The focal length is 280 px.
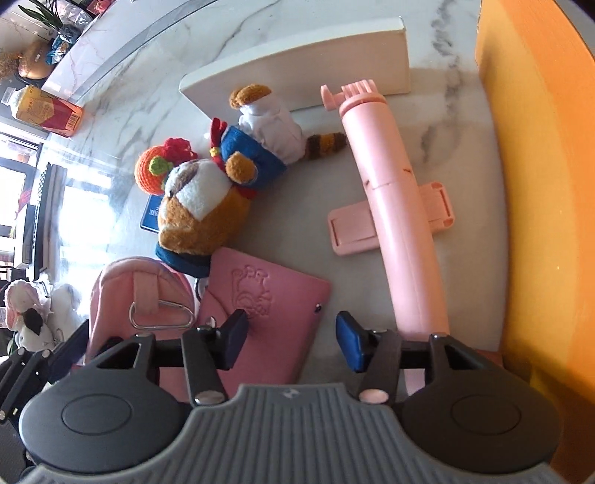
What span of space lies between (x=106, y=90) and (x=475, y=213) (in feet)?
1.727

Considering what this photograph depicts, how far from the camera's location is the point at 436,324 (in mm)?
116

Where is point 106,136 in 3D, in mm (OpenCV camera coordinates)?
(-259, -157, 299)

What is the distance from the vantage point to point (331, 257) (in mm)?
170

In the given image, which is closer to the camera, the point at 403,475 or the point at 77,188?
the point at 403,475

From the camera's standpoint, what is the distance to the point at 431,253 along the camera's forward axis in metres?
0.121

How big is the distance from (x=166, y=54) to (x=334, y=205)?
31.9 centimetres

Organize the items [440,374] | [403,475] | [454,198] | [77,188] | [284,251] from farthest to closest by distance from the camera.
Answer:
[77,188] > [284,251] > [454,198] > [440,374] > [403,475]

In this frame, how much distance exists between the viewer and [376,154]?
126 millimetres

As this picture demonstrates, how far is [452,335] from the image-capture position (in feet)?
0.455

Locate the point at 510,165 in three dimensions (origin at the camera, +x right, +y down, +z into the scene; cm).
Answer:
(12.7, -5.0, 12.1)

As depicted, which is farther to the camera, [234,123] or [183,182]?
[234,123]

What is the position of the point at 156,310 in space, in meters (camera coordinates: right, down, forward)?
(-0.086, 0.038, 0.156)

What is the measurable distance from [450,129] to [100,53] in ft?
6.907

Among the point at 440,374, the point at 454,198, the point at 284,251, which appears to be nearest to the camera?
the point at 440,374

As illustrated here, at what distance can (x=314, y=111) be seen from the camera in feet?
0.604

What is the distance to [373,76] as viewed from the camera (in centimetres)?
14.7

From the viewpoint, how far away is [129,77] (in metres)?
0.305

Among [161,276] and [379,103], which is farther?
[161,276]

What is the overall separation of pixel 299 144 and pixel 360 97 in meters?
0.050

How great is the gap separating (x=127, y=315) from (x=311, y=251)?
12.5 centimetres

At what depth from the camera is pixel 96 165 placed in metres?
0.298

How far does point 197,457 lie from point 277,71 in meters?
0.185
